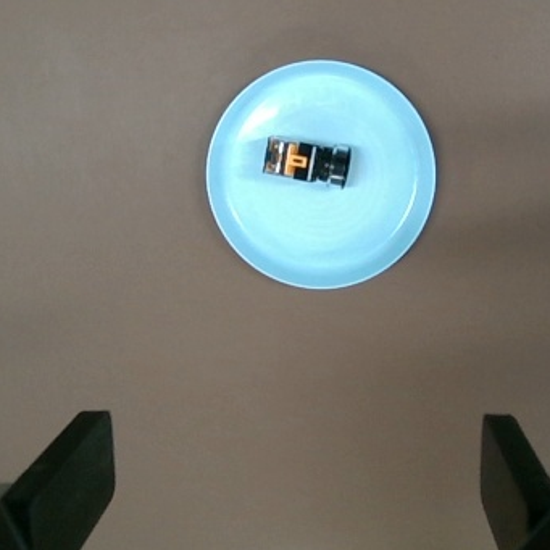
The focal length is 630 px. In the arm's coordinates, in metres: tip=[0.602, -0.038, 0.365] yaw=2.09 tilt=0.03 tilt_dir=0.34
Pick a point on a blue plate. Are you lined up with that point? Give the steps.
Blue plate: at (312, 236)
Going straight down, the gripper lands at: (328, 235)
Error right in the image ≈ -0.013 m
Error up in the image ≈ -0.001 m
Image right, in the arm's axes = (cos(yaw), sin(yaw)) = (cos(2.09), sin(2.09)) = (-0.496, 0.868)
Image up, in the arm's axes = (-sin(yaw), cos(yaw)) = (-0.868, -0.496)
Move = error right × image right + error up × image up = -0.013 × (-0.496, 0.868) + (-0.001) × (-0.868, -0.496) = (0.007, -0.011) m
Target = tip + move = (0.602, -0.038) + (0.007, -0.011) = (0.609, -0.049) m
Length of the move = √(0.007² + (-0.011)²) = 0.013 m
Lined up (within 0.02 m)? 0.013 < 0.02, so yes
